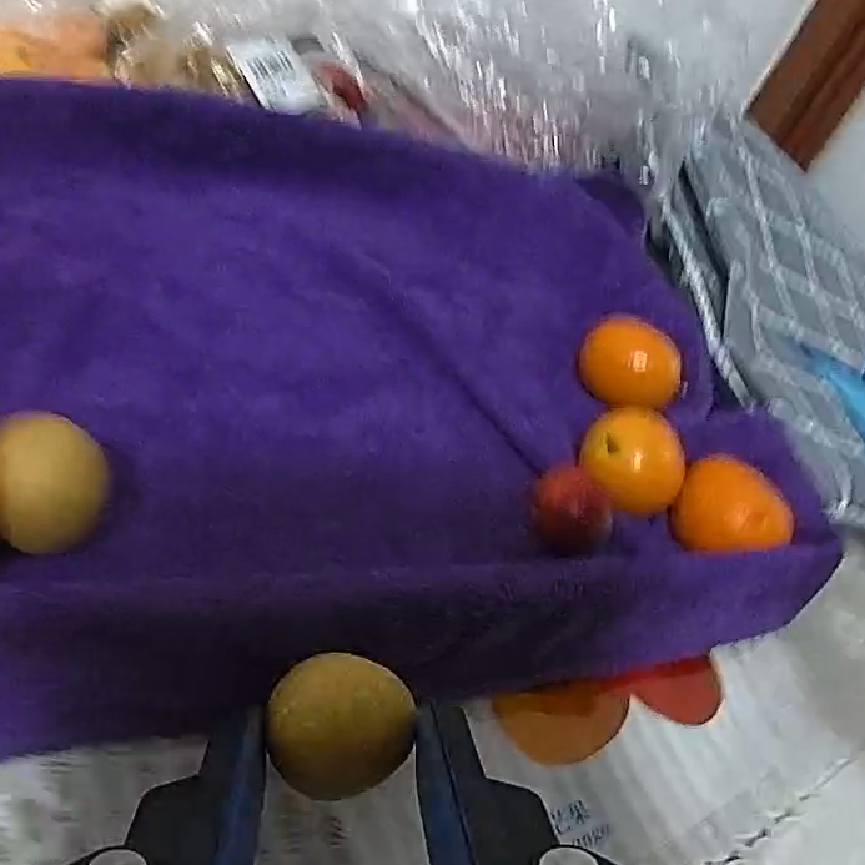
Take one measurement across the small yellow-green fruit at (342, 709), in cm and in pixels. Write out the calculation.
Physical size ≈ 2.4 cm
Edges: (342, 653), (342, 799)
Apparent size = 799 − 653 = 146 px
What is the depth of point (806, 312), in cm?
35.5
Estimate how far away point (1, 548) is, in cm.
14.7
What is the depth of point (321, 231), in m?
0.264
